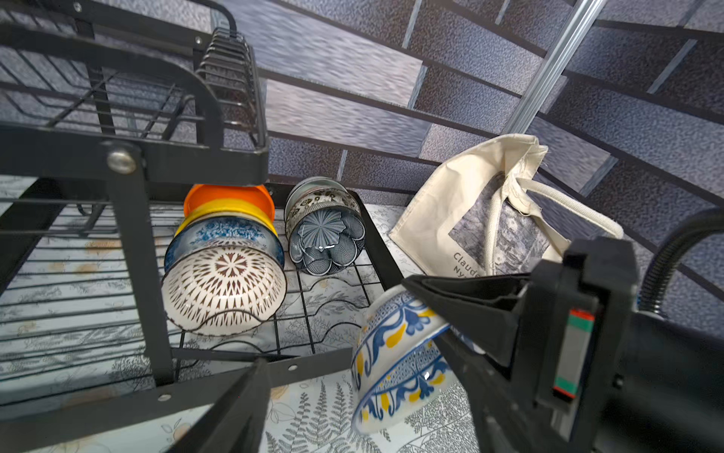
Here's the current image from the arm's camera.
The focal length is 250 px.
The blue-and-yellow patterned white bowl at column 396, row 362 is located four centimetres from the end effector's fingertips.
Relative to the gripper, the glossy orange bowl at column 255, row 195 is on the left.
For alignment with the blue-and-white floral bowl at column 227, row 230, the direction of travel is left.
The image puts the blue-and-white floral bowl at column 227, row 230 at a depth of twenty-five centimetres.
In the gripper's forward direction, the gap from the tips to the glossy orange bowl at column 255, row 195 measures twenty-five centimetres.
